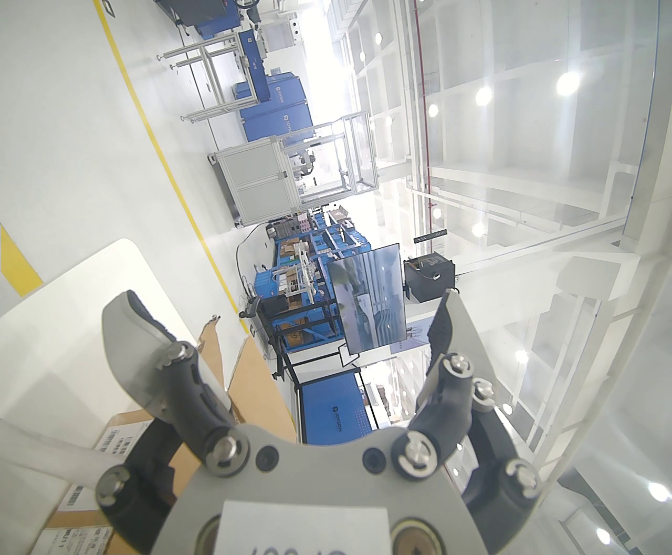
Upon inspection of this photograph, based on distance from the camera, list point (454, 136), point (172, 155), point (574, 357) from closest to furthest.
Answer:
1. point (172, 155)
2. point (574, 357)
3. point (454, 136)

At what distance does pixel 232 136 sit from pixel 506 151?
5193 mm

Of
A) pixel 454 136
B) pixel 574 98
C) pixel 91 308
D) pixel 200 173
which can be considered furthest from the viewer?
pixel 454 136

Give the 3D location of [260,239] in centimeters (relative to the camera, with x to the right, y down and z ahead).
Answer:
(-114.4, -79.5, 470.9)

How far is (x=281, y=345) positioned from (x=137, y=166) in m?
2.553

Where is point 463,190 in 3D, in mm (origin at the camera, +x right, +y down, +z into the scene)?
(3368, -2152, 5803)

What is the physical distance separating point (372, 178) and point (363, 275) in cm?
154.7

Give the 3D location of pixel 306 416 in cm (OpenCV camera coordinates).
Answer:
(-21.7, 198.1, 366.0)

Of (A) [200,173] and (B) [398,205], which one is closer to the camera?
(A) [200,173]

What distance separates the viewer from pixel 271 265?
5.139 meters

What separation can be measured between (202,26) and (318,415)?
6469 millimetres

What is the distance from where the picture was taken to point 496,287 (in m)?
4.135

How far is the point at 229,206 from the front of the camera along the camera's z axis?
3313 mm

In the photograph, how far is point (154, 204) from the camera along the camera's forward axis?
161.1 centimetres

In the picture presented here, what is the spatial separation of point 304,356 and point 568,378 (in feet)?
15.322

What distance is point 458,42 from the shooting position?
4.679m

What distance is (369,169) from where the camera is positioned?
11.231ft

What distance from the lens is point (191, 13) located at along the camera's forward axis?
2.781 m

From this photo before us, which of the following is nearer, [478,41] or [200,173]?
[200,173]

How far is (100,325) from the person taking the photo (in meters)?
0.336

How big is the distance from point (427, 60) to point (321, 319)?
22.154 feet

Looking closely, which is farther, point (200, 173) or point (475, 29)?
point (475, 29)

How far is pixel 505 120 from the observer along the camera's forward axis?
14.049ft
